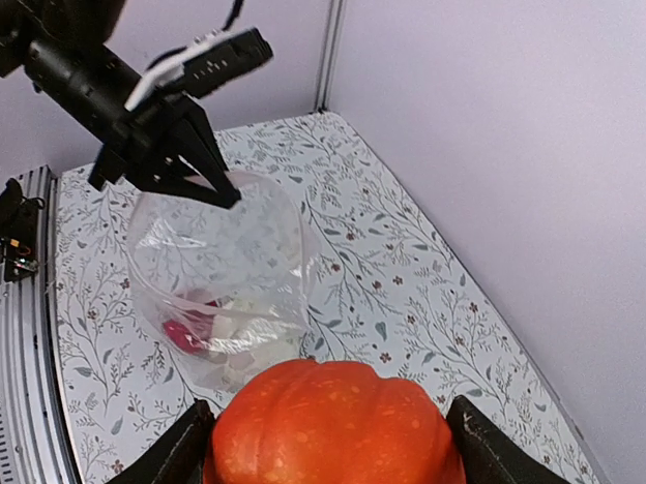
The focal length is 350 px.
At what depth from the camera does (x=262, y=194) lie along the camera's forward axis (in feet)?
0.90

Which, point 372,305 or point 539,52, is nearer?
point 539,52

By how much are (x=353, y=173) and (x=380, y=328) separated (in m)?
0.35

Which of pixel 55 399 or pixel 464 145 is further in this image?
pixel 464 145

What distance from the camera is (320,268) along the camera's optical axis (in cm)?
58.5

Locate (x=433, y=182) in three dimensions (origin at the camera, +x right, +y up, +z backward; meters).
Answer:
(0.216, 0.116, -0.663)

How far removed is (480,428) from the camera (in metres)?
0.07

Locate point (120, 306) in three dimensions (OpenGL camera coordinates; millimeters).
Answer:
(-319, -102, -487)

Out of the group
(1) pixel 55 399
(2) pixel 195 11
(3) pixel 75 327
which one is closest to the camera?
(1) pixel 55 399

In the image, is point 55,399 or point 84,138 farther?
point 84,138

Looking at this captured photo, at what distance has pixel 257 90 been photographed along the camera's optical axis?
812 mm

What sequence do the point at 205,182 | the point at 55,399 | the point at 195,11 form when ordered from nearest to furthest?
the point at 205,182, the point at 55,399, the point at 195,11

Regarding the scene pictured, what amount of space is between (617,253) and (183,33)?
2.817 feet

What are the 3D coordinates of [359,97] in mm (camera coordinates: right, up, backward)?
(87, 342, -785)

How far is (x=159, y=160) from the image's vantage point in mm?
226

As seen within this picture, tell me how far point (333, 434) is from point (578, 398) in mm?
619

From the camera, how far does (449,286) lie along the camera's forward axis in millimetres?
595

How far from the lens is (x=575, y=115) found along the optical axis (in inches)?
14.20

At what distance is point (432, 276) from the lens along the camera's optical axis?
23.82 inches

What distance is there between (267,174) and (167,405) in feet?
1.56

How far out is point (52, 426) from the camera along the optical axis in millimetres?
351

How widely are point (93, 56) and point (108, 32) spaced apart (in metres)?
0.03

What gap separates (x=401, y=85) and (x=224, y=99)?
42.1 centimetres
